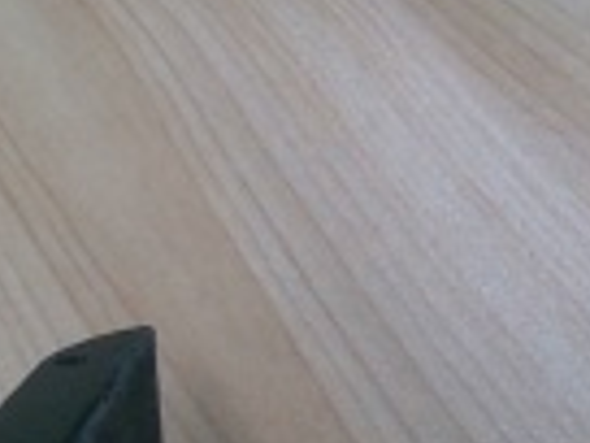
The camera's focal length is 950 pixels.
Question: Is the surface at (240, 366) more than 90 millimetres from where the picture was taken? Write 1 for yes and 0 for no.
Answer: 1

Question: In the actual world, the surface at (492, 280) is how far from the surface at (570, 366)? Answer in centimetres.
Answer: 1.5 centimetres

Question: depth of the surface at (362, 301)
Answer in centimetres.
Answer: 11.8 centimetres

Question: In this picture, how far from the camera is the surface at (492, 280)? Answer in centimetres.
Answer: 11.8 centimetres

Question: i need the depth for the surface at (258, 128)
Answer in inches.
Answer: 5.4 inches

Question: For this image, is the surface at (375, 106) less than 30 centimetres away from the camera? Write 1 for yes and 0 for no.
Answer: 1

